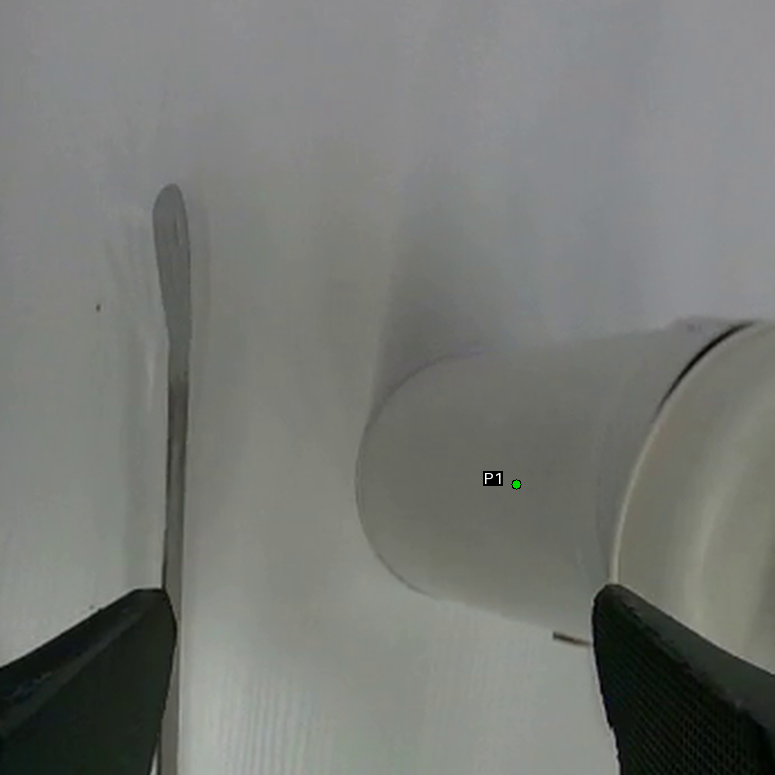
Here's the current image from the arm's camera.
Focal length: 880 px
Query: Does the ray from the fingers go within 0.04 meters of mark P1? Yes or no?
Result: no
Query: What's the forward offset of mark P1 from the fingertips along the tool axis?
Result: 0.094 meters
